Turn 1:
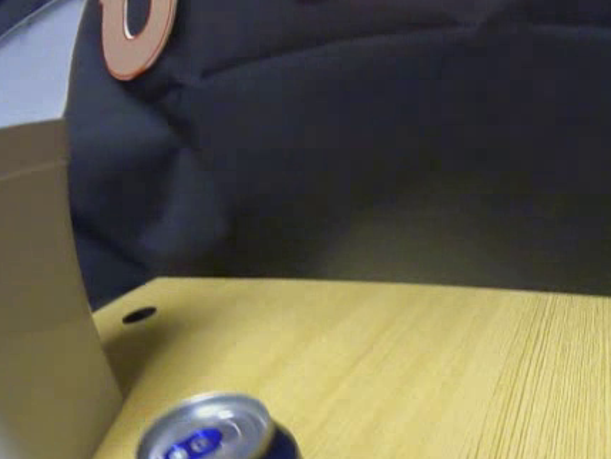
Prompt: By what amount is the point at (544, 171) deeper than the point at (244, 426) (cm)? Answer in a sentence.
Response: Subtracting the depth of the point at (244, 426) from that of the point at (544, 171) gives 23.6 centimeters.

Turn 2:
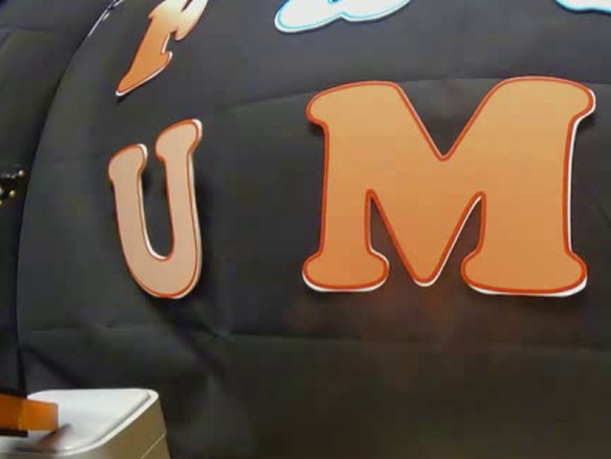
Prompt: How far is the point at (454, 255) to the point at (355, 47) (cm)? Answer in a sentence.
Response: As the crow flies, the point at (454, 255) to the point at (355, 47) is 38.2 centimeters.

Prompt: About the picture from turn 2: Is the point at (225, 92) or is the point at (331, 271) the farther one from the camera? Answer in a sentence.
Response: Between the point at (225, 92) and the point at (331, 271), the one lying at greater depth is the point at (225, 92).

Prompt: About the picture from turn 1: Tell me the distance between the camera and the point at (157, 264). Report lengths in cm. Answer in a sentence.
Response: From where the picture was taken, the point at (157, 264) is about 73.8 centimeters away.

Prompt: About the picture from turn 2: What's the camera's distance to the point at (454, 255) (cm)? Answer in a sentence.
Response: From the lens, the point at (454, 255) is about 52.8 centimeters away.

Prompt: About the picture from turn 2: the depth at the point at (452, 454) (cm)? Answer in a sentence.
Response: The point at (452, 454) lies at roughly 54.2 centimeters from the camera.

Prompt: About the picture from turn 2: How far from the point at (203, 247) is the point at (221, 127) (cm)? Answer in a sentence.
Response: A string stretched from the point at (221, 127) to the point at (203, 247) would measure 21.2 centimeters.

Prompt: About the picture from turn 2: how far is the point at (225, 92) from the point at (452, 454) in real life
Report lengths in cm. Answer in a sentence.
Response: The point at (452, 454) and the point at (225, 92) sit about 73.3 centimeters from each other.

